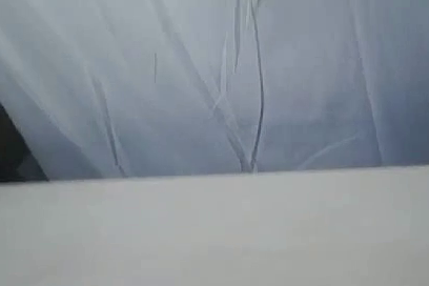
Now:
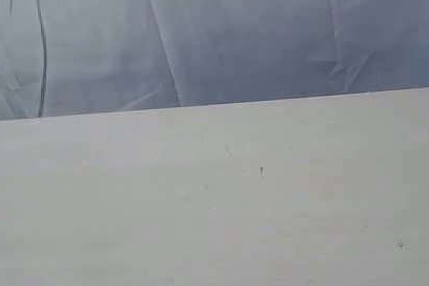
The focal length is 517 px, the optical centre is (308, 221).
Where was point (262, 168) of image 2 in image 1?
out of view
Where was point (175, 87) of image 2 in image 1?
[376, 132]
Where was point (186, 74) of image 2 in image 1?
[388, 120]
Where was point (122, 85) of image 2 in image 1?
[327, 129]
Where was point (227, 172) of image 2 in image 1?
out of view
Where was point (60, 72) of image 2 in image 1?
[274, 118]
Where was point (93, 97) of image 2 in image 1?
[300, 139]
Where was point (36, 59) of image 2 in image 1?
[254, 107]
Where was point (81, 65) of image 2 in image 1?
[292, 113]
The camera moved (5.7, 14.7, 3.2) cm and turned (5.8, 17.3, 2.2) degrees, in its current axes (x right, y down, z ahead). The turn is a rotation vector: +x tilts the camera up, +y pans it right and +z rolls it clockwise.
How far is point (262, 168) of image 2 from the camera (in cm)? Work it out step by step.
Match in image 1: out of view, so can't triangulate
Depth by eye ≈ 52.5 cm
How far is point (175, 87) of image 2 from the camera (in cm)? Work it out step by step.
Match in image 1: (376, 132)
Lens distortion: small
Without the rotation = (376, 132) rotated by (-5.8, -17.3, -2.2) degrees = (216, 186)
Disparity in y = 186 - 87 = 99 px
Pixels from centre = 186 - 221 = -35 px
Depth = (focal length × move down - pixels from centre × move ahead) / disparity = (517 × 14.7 - (-35) × 3.2) / 99 = (7599.9 - (-112)) / 99 = 7711.9 / 99 = 77.9 cm
